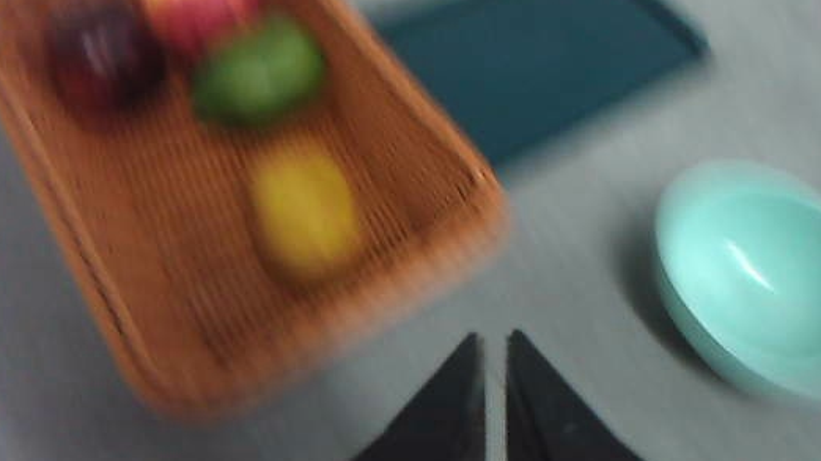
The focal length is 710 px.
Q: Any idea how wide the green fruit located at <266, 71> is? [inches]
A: approx. 2.0 in
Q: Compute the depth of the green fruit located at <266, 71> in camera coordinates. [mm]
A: approx. 416 mm
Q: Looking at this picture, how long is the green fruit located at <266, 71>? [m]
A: approx. 0.082 m
